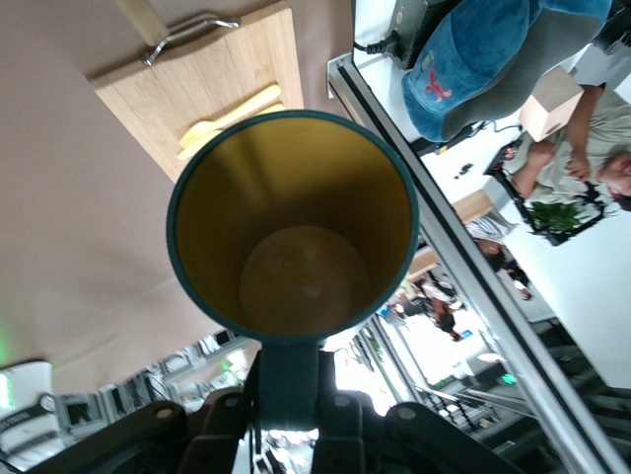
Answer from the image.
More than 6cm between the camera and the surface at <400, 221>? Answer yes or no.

yes

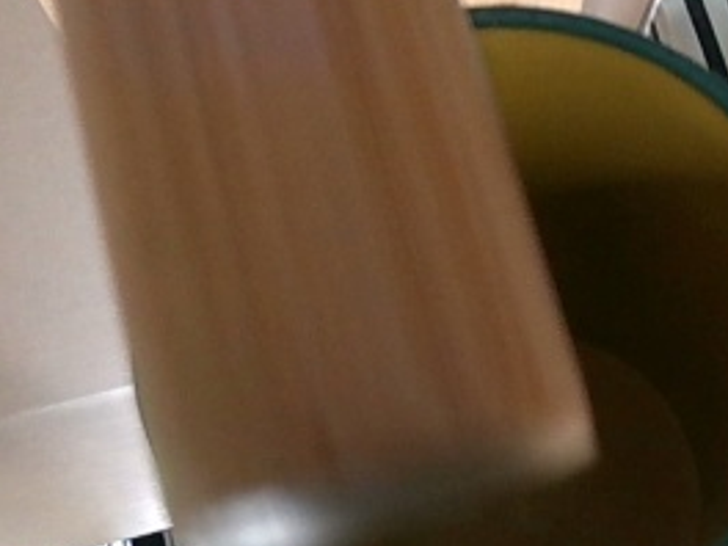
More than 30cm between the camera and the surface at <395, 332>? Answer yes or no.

no

